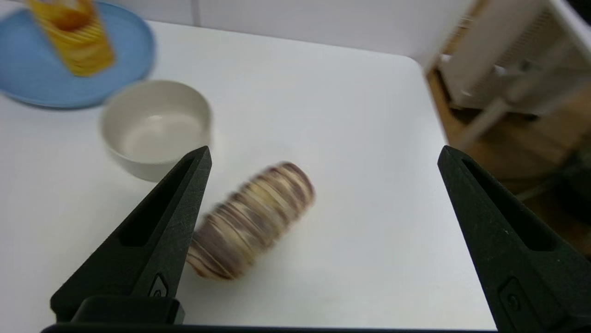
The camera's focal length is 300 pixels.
Which is nearer to us in this shot, the spot at 381,23 or the spot at 326,129? Use a full sentence.
Answer:
Of the spot at 381,23 and the spot at 326,129, the one in front from the camera's view is the spot at 326,129.
So how far is the spot at 550,28 from the spot at 381,23? A rough figure will do. Use a full sentence.
Answer:
The straight-line distance between the spot at 550,28 and the spot at 381,23 is 100 cm.
need distance the spot at 105,163 to the spot at 324,101
A rough figure will do. Use a full sentence.
Answer:
Between the spot at 105,163 and the spot at 324,101, the distance is 30 cm.
Report the depth value at the spot at 64,298. A rough figure will do. Use a full sentence.
Answer:
The spot at 64,298 appears at a camera distance of 6 cm.
